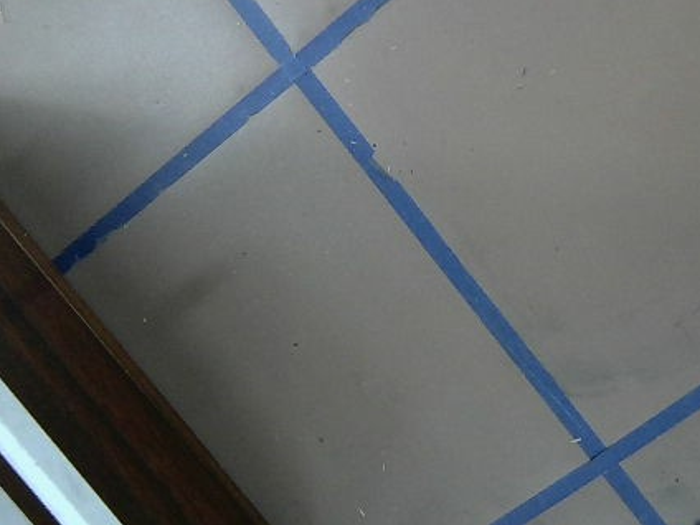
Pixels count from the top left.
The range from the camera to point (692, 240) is 34.9cm.
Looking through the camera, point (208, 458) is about 40.2cm away.
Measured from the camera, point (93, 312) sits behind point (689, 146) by 6.1cm.
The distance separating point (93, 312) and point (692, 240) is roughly 30.0cm.
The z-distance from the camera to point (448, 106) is 35.7cm.
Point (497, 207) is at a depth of 36.2cm.
